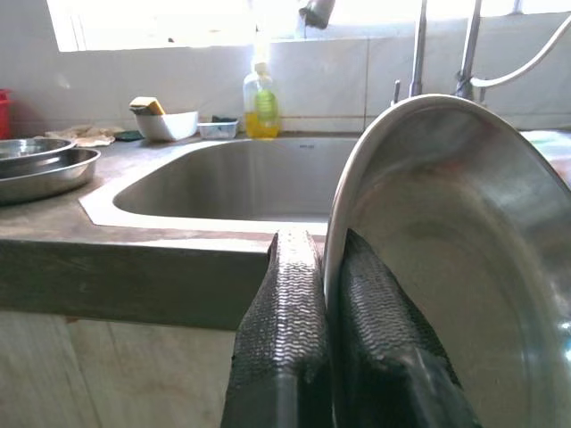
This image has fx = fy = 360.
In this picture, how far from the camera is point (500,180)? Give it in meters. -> 0.163 m
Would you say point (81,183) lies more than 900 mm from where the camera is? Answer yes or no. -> no
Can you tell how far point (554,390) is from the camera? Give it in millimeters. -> 153 mm
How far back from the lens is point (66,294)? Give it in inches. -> 12.7 in
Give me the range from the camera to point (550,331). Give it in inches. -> 6.3 in
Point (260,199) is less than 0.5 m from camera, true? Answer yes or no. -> no
